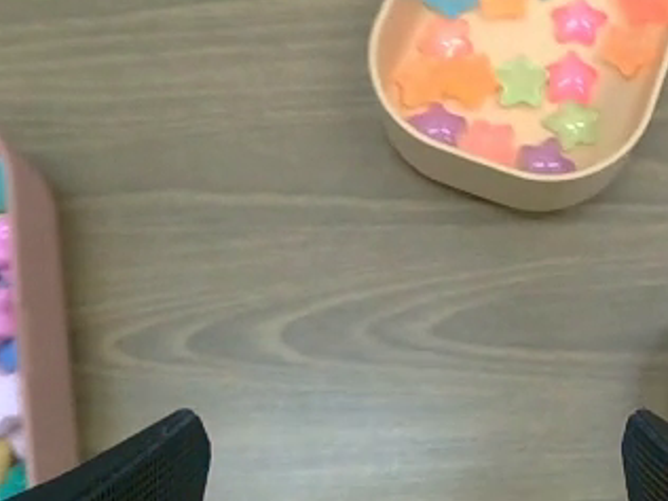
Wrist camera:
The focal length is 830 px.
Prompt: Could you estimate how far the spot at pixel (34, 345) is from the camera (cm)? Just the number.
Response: 29.3

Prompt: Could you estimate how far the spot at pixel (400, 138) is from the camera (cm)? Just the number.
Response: 30.6

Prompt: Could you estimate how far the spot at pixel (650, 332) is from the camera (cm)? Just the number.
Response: 29.9

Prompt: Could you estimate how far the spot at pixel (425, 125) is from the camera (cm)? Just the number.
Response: 32.6

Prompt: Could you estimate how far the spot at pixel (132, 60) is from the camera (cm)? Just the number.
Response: 36.1

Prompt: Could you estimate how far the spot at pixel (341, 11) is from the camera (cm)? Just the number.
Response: 35.5

